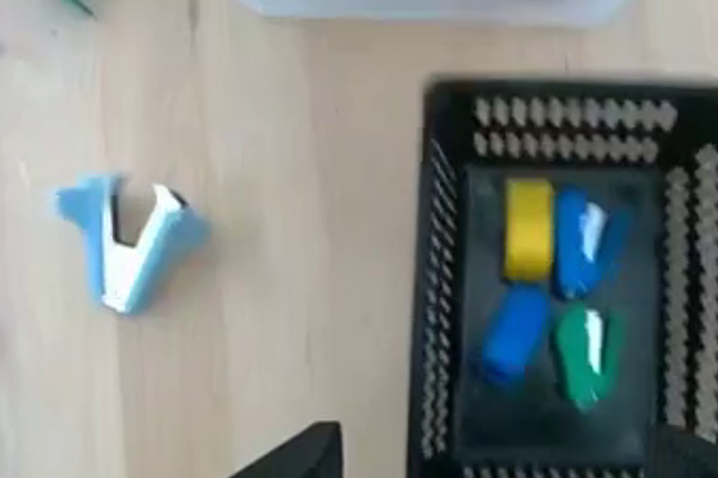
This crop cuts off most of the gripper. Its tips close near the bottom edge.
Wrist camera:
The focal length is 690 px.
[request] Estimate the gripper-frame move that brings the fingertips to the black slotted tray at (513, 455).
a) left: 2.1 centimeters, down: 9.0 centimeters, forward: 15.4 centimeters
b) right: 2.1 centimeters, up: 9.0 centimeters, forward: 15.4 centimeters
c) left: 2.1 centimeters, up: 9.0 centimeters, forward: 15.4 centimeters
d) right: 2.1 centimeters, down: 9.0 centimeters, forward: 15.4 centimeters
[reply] d
